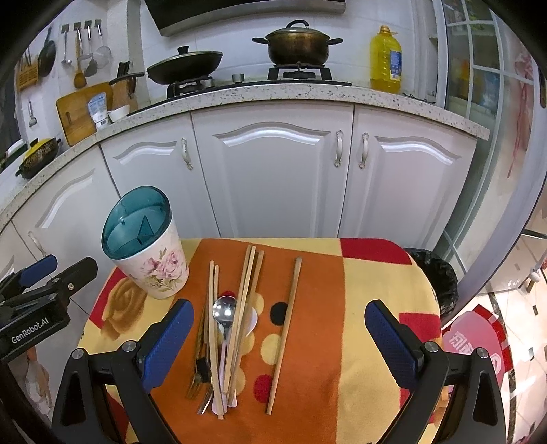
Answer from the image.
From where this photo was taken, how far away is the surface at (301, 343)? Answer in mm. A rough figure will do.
Around 241 mm.

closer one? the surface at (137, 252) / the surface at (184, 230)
The surface at (137, 252).

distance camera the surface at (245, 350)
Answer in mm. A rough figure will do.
Approximately 239 mm.

